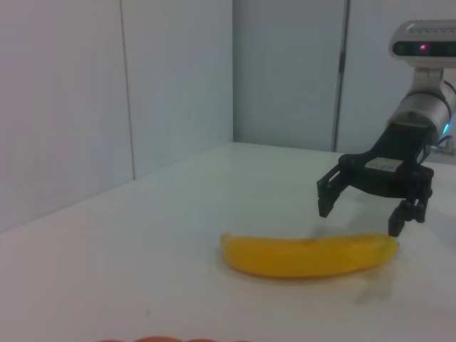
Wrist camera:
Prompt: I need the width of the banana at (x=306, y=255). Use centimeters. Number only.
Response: 4.1

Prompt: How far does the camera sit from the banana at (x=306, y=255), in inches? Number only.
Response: 17.1

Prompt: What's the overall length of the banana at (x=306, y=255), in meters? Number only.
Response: 0.180

